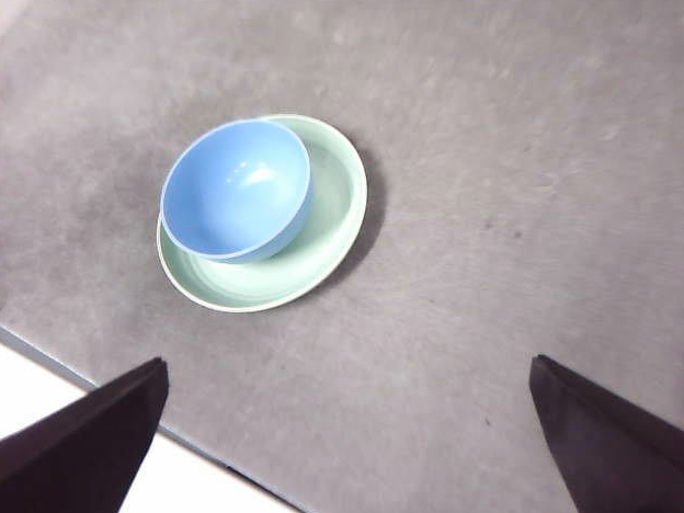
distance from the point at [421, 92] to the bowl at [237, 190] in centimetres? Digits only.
20.2
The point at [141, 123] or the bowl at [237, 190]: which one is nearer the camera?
bowl at [237, 190]
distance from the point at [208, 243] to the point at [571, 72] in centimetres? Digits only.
36.0
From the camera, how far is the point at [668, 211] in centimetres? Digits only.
37.3
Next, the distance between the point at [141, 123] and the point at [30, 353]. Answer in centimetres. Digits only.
26.9
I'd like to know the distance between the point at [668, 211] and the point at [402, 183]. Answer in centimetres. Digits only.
20.7
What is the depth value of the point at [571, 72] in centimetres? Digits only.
44.5
